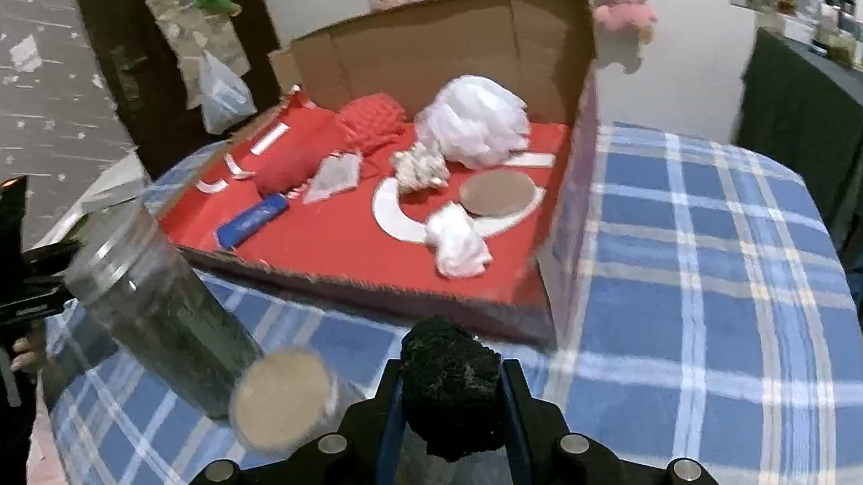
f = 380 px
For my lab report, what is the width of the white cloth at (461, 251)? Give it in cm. 2.7 cm
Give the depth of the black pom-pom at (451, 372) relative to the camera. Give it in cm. 10.8 cm
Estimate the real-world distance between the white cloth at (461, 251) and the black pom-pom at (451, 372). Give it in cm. 11.2 cm
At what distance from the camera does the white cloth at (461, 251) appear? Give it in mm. 212 mm
